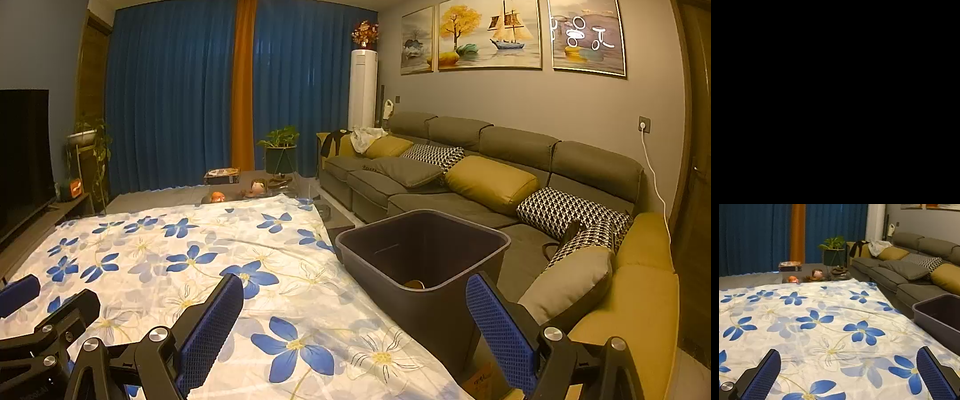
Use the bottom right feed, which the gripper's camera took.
Estimate the camera's range to the flowered sheet at (799, 338).
1. 73 cm 2. 39 cm
2.

Which is the more faraway one, the spot at pixel (914, 212) or the spot at pixel (811, 218)?
1. the spot at pixel (914, 212) 2. the spot at pixel (811, 218)
2.

Between the flowered sheet at (799, 338) and the spot at pixel (958, 236), how far is it?
1. 243 cm 2. 153 cm
1.

The spot at pixel (919, 208) is how far from the camera?
1. 118 cm 2. 243 cm
2.

What's the camera depth reading for the spot at pixel (776, 261)?
1. 108 cm 2. 545 cm 3. 318 cm 4. 186 cm
3.

